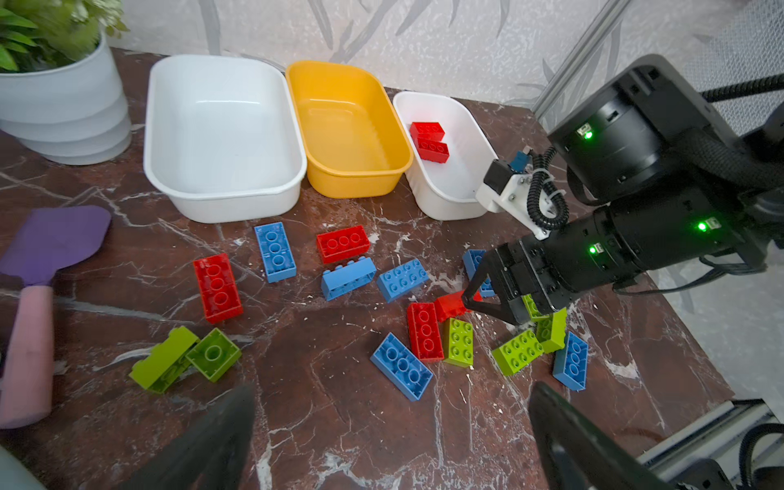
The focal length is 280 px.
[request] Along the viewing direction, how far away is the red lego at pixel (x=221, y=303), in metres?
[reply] I'd estimate 0.290 m.
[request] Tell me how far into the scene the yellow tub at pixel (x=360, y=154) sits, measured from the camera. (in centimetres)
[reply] That's 47.8 cm.
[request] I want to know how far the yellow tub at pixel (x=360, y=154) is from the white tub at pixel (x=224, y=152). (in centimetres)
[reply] I'd say 20.5 cm.
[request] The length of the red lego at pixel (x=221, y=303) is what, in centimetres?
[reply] Maybe 6.9 cm.
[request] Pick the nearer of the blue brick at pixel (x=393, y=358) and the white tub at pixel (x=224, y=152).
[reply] The blue brick is nearer the lens.
